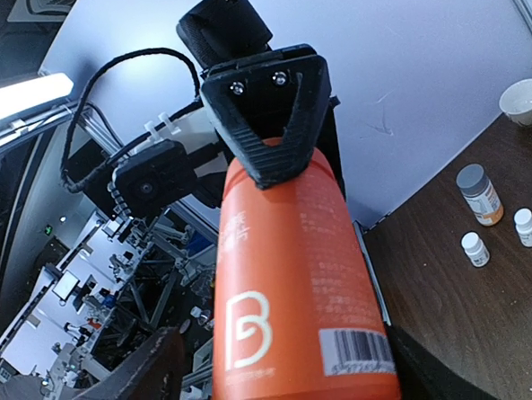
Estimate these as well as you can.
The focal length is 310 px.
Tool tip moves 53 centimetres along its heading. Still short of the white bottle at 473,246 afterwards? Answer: No
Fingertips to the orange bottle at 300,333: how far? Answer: Around 3.5 centimetres
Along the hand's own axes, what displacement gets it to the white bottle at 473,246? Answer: 29.9 centimetres right, then 15.7 centimetres down, then 25.2 centimetres forward
